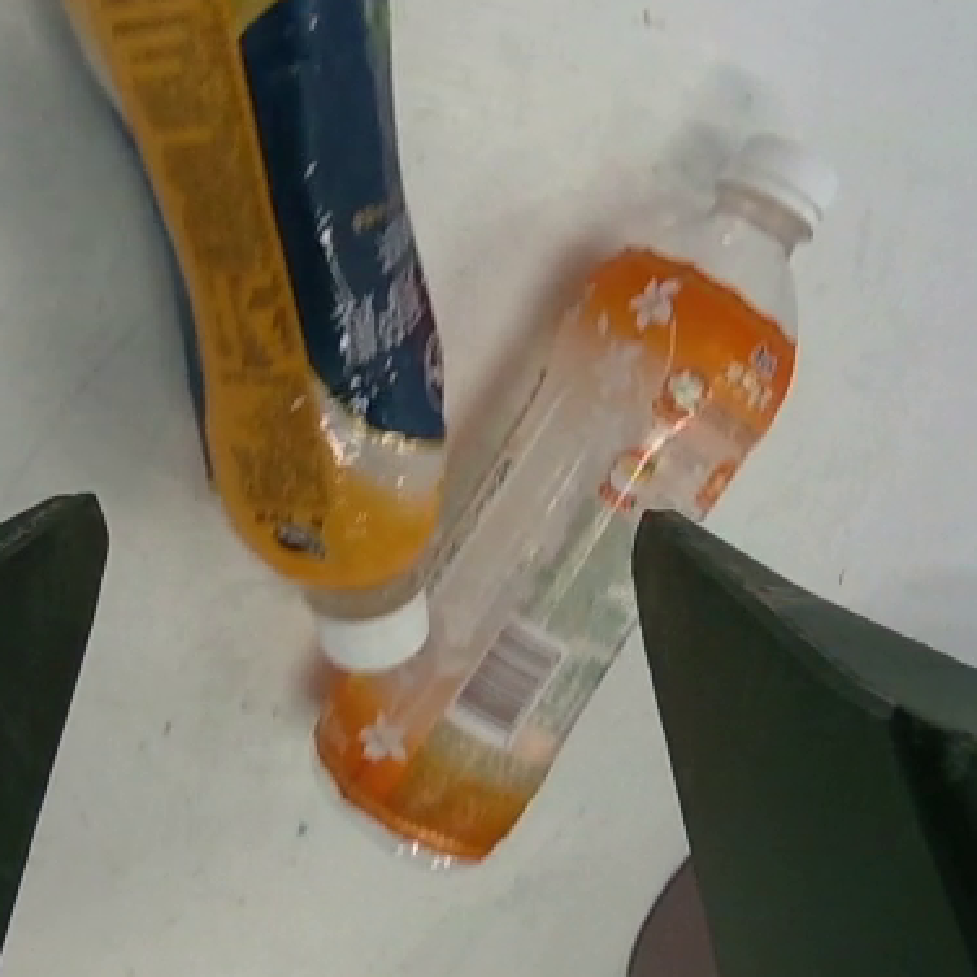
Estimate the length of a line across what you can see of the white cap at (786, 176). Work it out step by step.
Real span ≈ 2.9 cm
Edge pixels: (736, 153), (833, 199)
Apparent span = sqrt((833 - 736)^2 + (199 - 153)^2) = 107 px
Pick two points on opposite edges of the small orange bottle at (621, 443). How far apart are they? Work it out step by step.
Real span ≈ 21.5 cm
Edge pixels: (383, 825), (805, 151)
Apparent span = sqrt((805 - 383)^2 + (825 - 151)^2) = 795 px
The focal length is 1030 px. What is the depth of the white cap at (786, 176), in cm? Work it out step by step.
Distance = focal length * real span / apparent span = 1030 * 2.9 / 107 = 27.9 cm
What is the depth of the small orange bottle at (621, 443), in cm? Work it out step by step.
Distance = focal length * real span / apparent span = 1030 * 21.5 / 795 = 27.9 cm
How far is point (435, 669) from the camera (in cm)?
27.4
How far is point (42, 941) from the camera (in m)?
0.300
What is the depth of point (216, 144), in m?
0.184
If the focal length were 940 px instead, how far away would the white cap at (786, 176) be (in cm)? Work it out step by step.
Distance = focal length * real span / apparent span = 940 * 2.9 / 107 = 25.5 cm
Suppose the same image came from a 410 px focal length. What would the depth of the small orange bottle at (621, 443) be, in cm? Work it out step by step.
Distance = focal length * real span / apparent span = 410 * 21.5 / 795 = 11.1 cm
